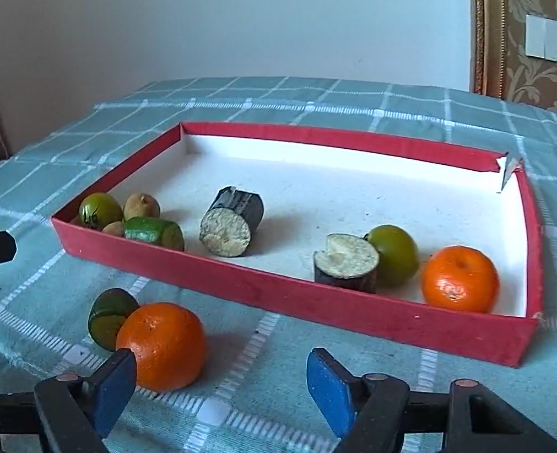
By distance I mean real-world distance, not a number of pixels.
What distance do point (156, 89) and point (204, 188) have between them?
46.7 cm

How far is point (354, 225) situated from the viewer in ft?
0.967

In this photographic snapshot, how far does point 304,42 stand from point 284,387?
0.809 m

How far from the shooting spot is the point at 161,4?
0.819 metres

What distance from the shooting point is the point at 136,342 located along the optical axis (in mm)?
173

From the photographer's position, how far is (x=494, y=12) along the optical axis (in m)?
0.670

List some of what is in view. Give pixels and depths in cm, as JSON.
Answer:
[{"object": "round orange tangerine", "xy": [162, 346], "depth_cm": 17.3}, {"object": "shallow red cardboard tray", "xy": [282, 296], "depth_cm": 21.3}]

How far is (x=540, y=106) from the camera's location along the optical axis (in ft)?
2.507

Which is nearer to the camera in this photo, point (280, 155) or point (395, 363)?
point (395, 363)

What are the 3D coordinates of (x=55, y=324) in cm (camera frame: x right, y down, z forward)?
(-13.9, 6.1, 22.7)

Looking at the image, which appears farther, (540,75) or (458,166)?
(540,75)

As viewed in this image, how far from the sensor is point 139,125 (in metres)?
0.532

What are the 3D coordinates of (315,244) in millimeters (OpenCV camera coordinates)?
(25, 12, 279)

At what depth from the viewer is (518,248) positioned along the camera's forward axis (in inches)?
9.67

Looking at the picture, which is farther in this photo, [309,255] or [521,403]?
[309,255]

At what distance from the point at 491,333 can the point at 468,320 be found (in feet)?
0.050

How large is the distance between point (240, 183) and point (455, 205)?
0.594ft

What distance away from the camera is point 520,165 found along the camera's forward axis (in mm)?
295
